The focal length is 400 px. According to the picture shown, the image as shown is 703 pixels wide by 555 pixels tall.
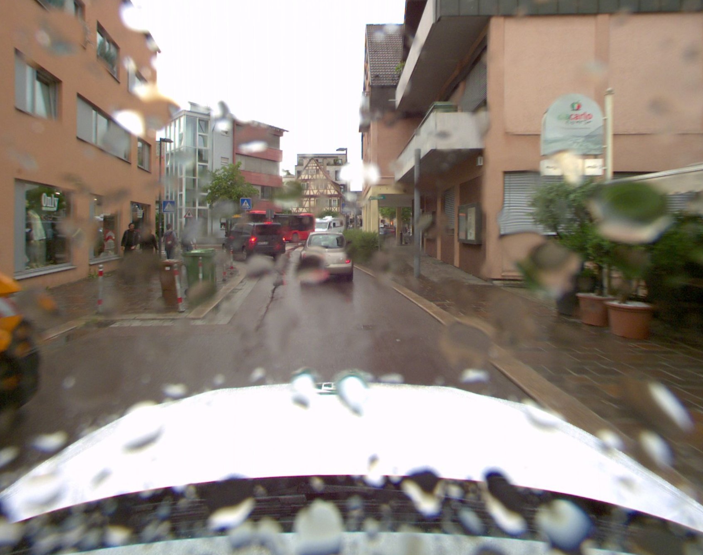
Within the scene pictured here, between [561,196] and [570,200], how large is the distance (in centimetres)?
20

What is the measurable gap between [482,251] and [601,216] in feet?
16.5

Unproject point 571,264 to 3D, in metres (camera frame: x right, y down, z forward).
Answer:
(3.78, -0.26, 7.25)

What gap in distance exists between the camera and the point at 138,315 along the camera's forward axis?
23.4ft

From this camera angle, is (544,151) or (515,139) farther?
(515,139)

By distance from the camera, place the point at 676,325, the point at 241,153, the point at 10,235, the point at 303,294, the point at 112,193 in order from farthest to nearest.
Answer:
the point at 241,153 → the point at 112,193 → the point at 303,294 → the point at 676,325 → the point at 10,235

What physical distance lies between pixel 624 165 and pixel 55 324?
506 inches

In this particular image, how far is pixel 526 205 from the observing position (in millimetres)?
7476

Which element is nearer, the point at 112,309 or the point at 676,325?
the point at 676,325

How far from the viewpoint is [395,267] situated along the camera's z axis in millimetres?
15015

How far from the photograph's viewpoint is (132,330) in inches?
279

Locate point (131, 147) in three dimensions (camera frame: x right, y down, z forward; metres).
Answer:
(-9.14, -5.32, 15.67)

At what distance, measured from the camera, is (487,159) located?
11160mm

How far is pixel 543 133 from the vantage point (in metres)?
7.58

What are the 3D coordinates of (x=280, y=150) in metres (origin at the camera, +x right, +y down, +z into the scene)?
(-8.36, -14.69, 45.28)

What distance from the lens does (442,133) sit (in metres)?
11.2

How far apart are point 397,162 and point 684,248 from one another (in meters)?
14.3

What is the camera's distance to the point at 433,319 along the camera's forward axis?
713 centimetres

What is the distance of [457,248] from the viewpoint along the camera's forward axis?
47.9 feet

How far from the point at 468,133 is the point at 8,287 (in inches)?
434

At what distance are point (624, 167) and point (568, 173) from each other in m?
4.77

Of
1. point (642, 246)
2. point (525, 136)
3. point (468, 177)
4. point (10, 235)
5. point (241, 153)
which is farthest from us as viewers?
point (241, 153)
